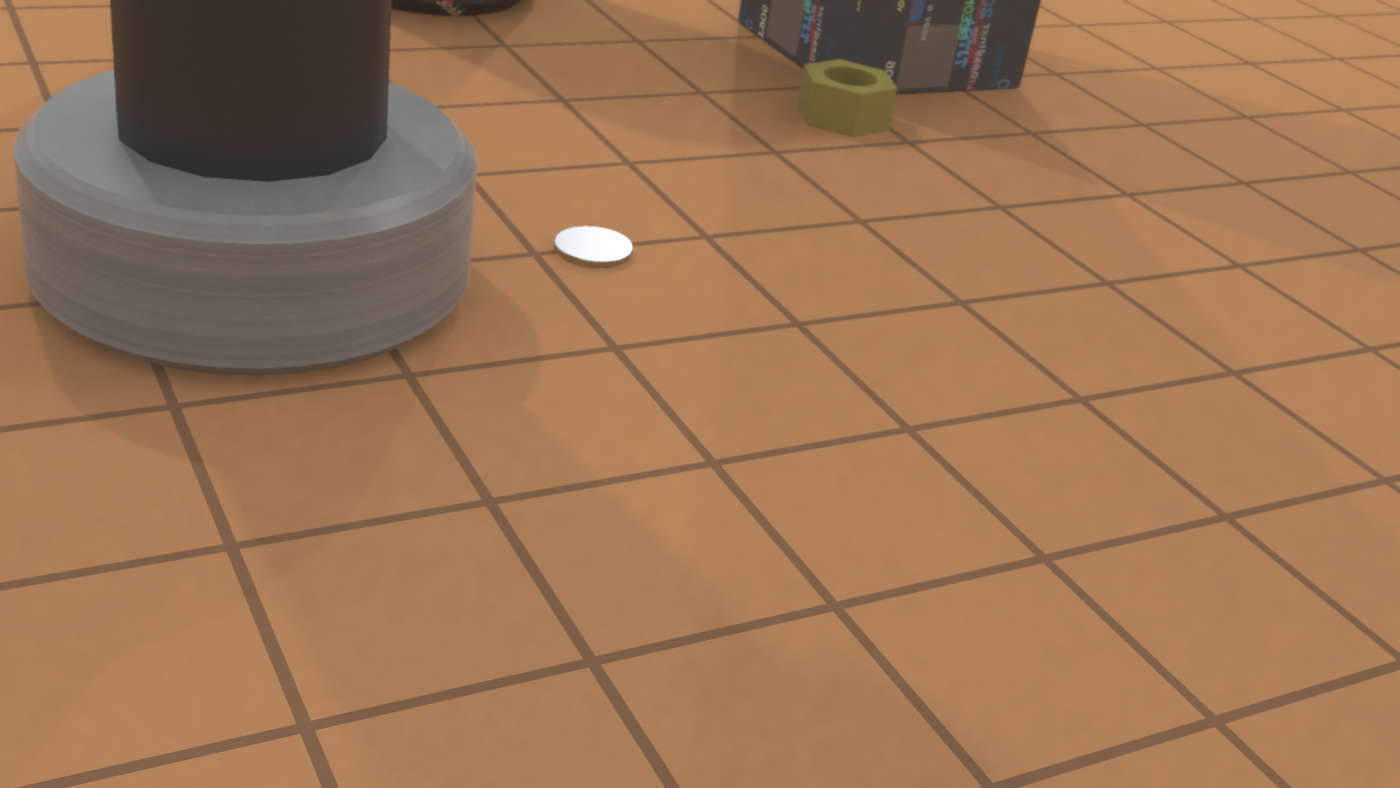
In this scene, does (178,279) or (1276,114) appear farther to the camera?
(1276,114)

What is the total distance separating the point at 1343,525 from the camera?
0.322m

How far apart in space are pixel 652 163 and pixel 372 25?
134 mm

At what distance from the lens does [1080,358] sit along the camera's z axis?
370mm

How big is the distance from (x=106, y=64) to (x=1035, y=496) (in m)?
0.289

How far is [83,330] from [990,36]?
31.3 centimetres

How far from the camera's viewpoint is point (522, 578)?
27.3 centimetres

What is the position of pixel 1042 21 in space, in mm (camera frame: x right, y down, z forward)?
(130, -142, 606)

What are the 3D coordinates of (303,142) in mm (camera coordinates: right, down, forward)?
(-78, -49, 312)

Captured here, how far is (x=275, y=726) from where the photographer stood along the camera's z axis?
23.5cm

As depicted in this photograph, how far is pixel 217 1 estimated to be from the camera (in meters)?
0.293

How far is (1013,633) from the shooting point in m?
0.277

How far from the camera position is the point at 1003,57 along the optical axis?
52.3 cm

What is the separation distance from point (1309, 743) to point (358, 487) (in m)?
0.169

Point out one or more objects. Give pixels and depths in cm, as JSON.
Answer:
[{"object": "coin", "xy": [593, 247], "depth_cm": 38.2}]

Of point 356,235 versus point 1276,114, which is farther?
point 1276,114

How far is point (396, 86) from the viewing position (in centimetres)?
36.5
